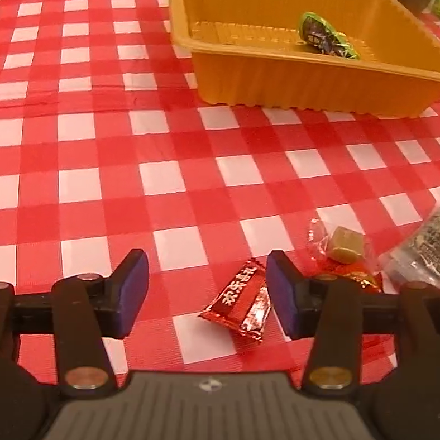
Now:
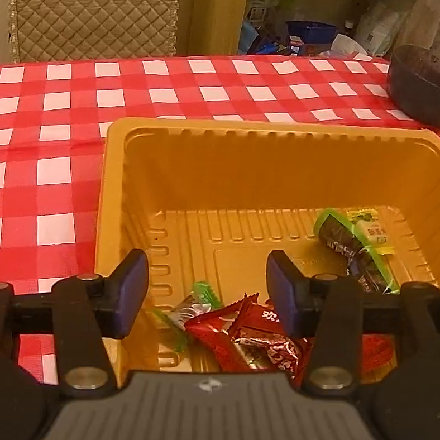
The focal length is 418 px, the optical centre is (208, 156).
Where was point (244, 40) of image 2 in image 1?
out of view
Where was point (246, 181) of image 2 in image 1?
[254, 4]
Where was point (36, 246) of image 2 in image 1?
[115, 32]
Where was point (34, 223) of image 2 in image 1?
[113, 24]
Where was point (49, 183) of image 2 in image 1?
[121, 8]
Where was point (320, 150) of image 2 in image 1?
out of view
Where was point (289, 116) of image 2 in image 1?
out of view
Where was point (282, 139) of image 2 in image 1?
out of view
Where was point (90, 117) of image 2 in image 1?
out of view
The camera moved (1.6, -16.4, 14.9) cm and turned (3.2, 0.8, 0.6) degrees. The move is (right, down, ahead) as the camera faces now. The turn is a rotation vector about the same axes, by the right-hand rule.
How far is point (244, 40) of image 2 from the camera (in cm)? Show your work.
Same point in image 1: out of view, so can't triangulate
Depth ≈ 101.8 cm
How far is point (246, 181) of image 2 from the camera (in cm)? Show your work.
Same point in image 1: (254, 4)
Lens distortion: too large to triangulate
Depth ≈ 30.8 cm
